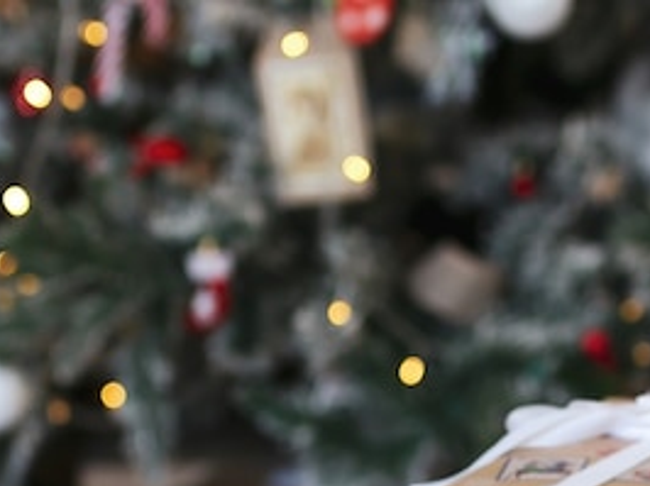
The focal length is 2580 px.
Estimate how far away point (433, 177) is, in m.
1.86
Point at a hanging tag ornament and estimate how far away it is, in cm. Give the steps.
Pixel: (314, 116)
Edge pixels: (296, 28), (331, 201)
Apparent size = sqrt((331 - 296)**2 + (201 - 28)**2) = 177 px
Real size ~ 11.4 cm
Distance from the camera = focal length * real size / apparent size = 2580 * 11.4 / 177 = 166.2 cm
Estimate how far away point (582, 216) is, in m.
1.86
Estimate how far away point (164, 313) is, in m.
1.73
